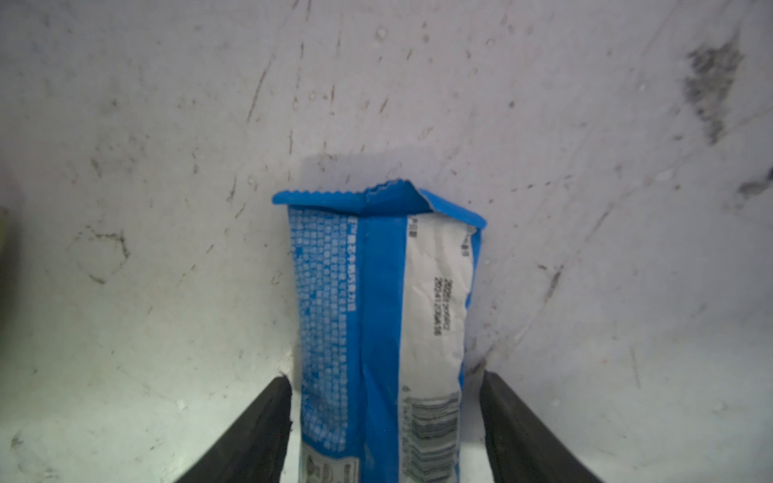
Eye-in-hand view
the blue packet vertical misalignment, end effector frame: up 2.0 in
